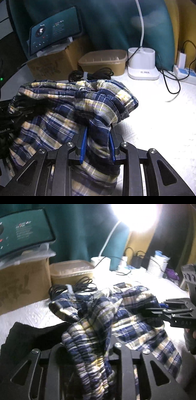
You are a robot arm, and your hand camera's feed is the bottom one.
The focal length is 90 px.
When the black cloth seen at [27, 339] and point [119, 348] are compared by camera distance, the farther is the black cloth seen at [27, 339].
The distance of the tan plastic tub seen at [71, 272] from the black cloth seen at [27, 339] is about 220 mm.
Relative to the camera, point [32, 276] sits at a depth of 176 mm.
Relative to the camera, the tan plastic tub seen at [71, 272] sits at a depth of 265 mm.
